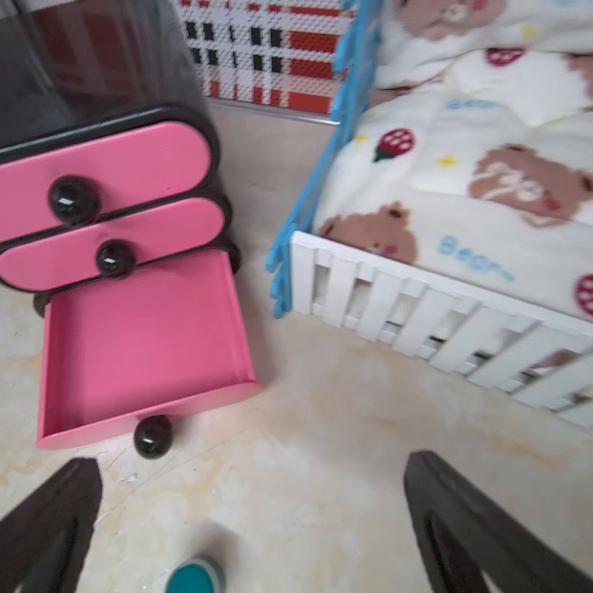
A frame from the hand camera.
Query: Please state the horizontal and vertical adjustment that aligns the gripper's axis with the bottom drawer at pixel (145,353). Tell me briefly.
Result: Shift 10.0 cm left and 10.1 cm down.
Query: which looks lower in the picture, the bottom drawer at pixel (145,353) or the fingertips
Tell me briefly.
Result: In the picture, the fingertips appear lower than the bottom drawer at pixel (145,353).
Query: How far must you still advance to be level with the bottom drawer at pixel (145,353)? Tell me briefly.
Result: 19.4 cm forward.
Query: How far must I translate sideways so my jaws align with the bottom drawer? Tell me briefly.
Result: From here, 10.0 cm left.
